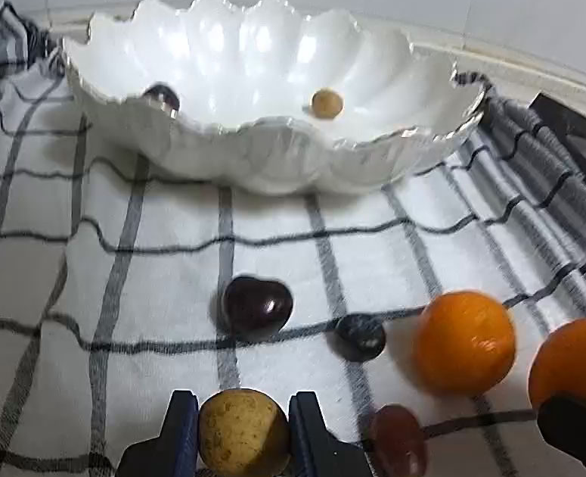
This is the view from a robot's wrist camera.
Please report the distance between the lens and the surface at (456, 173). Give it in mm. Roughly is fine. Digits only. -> 334
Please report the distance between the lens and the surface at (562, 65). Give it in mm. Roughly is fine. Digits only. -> 513
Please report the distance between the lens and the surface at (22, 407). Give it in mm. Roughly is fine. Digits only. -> 148
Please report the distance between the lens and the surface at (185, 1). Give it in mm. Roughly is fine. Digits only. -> 409
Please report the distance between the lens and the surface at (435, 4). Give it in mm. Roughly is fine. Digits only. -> 448
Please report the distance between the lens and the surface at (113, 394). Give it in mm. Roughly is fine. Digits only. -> 161
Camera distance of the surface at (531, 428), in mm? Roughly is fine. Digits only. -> 177
